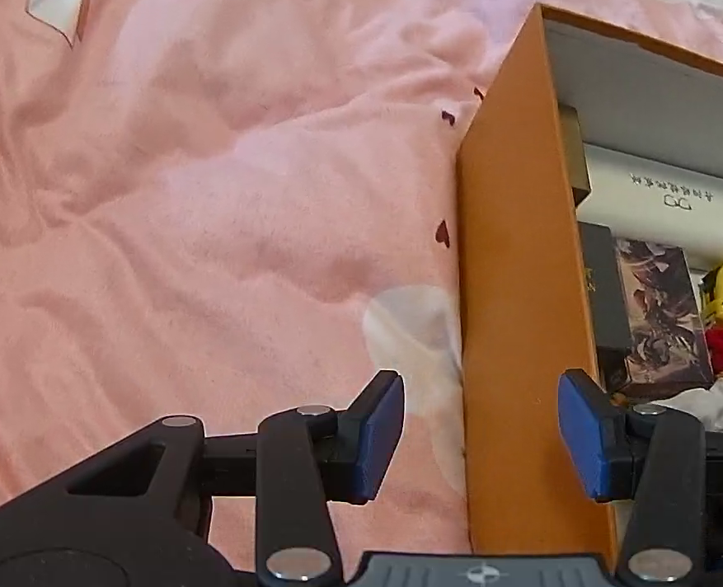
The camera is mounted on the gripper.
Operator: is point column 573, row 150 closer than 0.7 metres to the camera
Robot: yes
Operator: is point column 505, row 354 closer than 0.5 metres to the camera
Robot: yes
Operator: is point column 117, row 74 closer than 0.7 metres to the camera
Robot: yes
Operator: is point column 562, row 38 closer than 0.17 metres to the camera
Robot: no
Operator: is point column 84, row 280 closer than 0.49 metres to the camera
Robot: yes
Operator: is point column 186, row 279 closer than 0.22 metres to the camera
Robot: no
